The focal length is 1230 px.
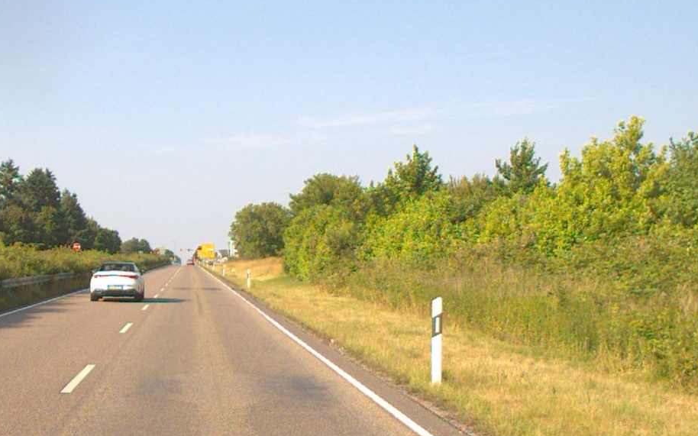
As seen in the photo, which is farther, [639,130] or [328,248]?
[328,248]

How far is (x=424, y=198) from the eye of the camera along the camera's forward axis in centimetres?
5464

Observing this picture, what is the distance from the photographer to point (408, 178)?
59.1 metres

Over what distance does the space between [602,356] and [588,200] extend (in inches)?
881

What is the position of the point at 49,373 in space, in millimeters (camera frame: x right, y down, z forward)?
(-4019, 1987, 16205)

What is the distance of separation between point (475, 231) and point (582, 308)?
25.7 m

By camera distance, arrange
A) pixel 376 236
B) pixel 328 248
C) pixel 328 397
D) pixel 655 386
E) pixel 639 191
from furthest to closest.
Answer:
pixel 328 248 > pixel 376 236 > pixel 639 191 > pixel 655 386 > pixel 328 397

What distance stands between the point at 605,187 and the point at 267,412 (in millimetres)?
32566

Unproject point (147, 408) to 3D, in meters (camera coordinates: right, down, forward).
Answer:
(-2.09, 1.89, 12.63)

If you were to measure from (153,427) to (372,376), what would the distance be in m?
6.05

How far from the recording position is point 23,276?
44.5 meters

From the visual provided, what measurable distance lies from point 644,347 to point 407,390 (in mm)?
6285

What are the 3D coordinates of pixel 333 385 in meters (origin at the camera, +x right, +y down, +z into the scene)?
(-0.20, 2.02, 15.52)

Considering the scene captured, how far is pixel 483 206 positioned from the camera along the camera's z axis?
53.3m

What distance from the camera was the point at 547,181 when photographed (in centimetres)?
5482

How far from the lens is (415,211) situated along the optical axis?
56342 mm

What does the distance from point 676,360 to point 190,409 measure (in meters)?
9.27

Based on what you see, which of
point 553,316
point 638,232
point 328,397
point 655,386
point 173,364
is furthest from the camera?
point 638,232

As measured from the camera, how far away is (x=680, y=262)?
3096cm

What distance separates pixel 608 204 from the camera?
143 ft

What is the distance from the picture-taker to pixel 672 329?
66.7 feet

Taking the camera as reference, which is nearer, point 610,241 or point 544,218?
point 610,241

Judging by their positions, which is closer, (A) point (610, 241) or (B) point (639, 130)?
(A) point (610, 241)
